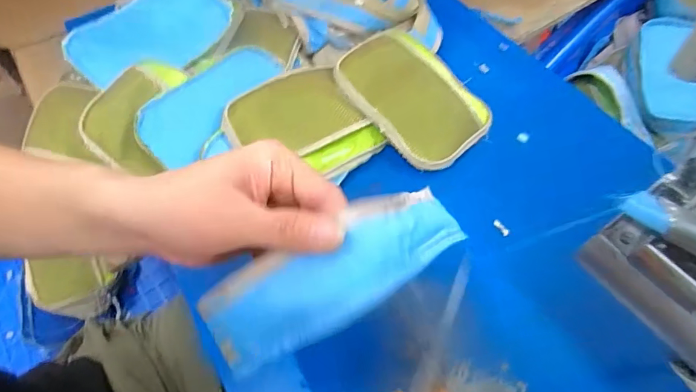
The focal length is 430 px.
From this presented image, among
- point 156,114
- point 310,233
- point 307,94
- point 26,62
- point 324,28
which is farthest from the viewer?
point 26,62

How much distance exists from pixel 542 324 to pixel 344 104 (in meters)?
0.334

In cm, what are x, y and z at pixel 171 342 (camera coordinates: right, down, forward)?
(-19.9, 16.5, 49.0)

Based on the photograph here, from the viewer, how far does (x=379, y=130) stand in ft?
1.741

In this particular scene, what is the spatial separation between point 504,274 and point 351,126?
0.245 metres

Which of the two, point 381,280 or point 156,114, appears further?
point 156,114

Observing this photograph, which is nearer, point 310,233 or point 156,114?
point 310,233

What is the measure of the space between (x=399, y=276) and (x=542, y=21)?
25.39 inches

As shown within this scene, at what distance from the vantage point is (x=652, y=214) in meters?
0.191

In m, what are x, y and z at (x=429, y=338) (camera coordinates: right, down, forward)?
(0.049, 0.086, 0.261)

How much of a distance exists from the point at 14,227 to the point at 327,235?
0.718ft

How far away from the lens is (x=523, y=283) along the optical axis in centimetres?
47.9

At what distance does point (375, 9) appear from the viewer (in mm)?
594

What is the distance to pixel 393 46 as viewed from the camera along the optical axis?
56.0 cm

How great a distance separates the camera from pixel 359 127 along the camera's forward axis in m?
0.526

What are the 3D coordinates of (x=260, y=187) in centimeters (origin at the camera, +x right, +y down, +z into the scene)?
(-5.0, -0.5, 24.6)

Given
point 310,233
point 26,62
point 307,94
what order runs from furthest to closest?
point 26,62 > point 307,94 > point 310,233

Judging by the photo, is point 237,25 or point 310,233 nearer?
point 310,233

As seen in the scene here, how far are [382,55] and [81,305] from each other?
2.155ft

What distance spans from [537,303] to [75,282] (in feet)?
2.420

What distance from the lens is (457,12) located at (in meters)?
0.658

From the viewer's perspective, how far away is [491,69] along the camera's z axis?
2.034ft

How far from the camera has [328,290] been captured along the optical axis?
0.747ft
